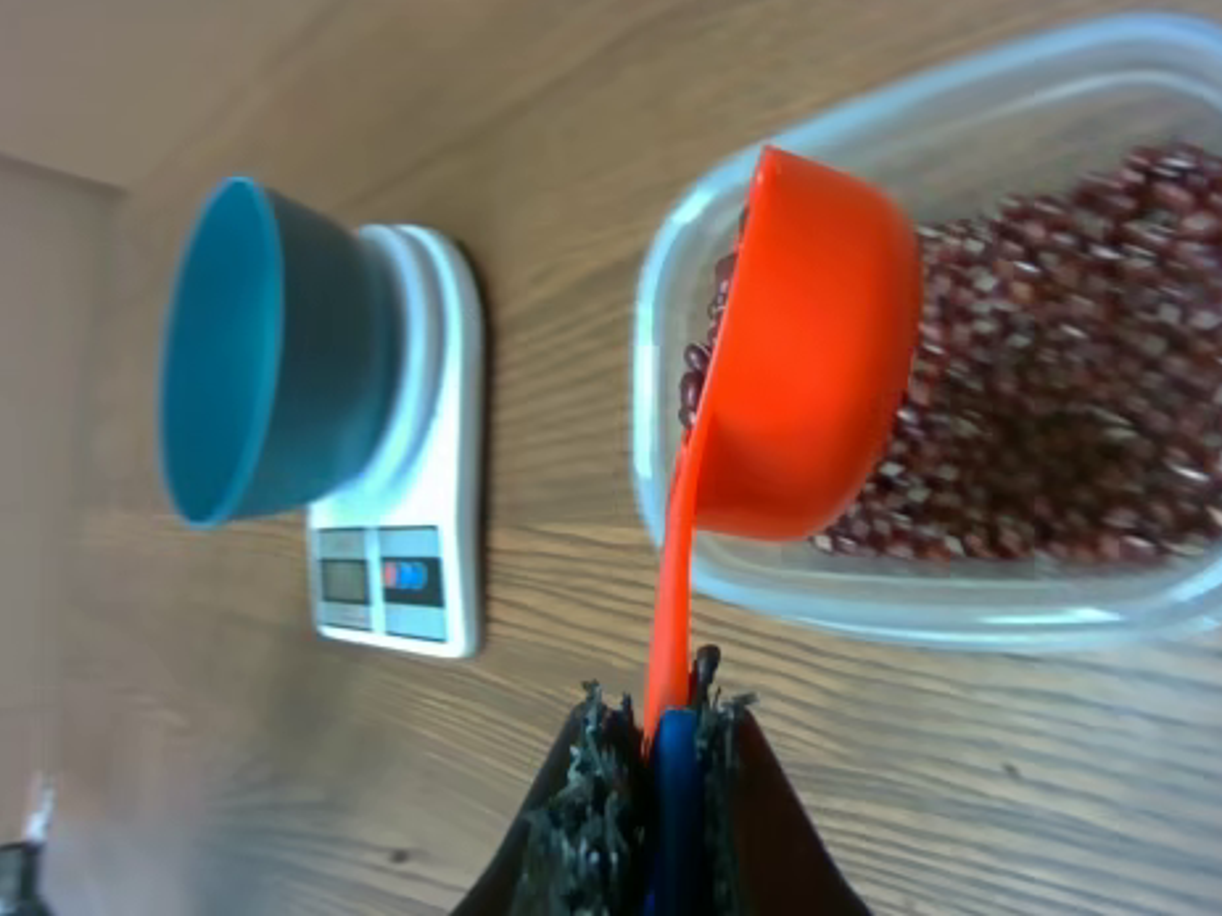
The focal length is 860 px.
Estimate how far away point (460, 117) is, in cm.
47.0
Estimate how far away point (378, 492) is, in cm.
43.2
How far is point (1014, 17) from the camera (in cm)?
25.1
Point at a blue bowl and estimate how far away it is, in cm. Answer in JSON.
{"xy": [278, 386], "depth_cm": 34.7}
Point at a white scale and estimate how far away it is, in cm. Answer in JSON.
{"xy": [394, 523], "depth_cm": 43.0}
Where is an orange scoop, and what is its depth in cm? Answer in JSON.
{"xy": [811, 362], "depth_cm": 12.7}
